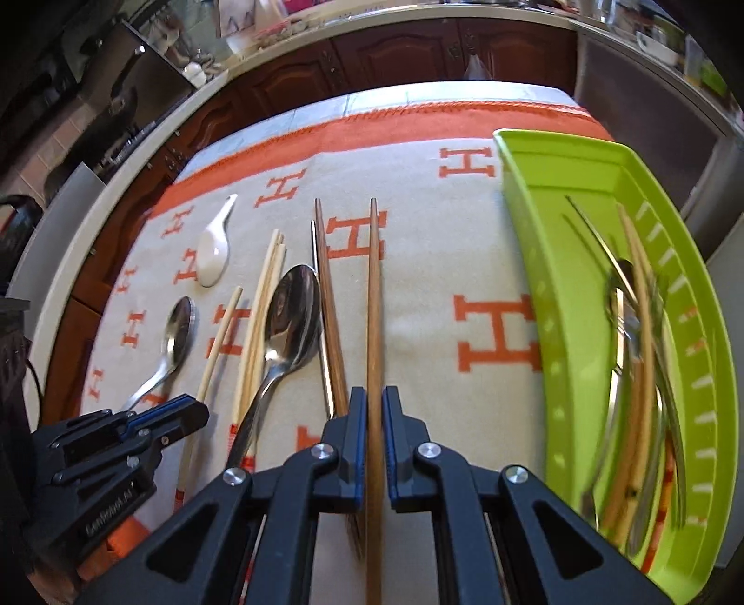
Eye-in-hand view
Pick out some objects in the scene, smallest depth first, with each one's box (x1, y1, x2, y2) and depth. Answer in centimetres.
- metal spoon: [580, 273, 629, 530]; 11.2 cm
- light bamboo chopstick: [315, 198, 349, 416]; 14.8 cm
- light bamboo chopstick: [174, 286, 243, 511]; 14.9 cm
- metal spoon: [226, 265, 320, 468]; 15.6 cm
- light bamboo chopstick: [246, 243, 286, 461]; 16.6 cm
- light bamboo chopstick: [227, 229, 281, 453]; 17.1 cm
- metal spoon: [123, 296, 194, 411]; 19.2 cm
- white ceramic spoon: [196, 194, 237, 288]; 21.5 cm

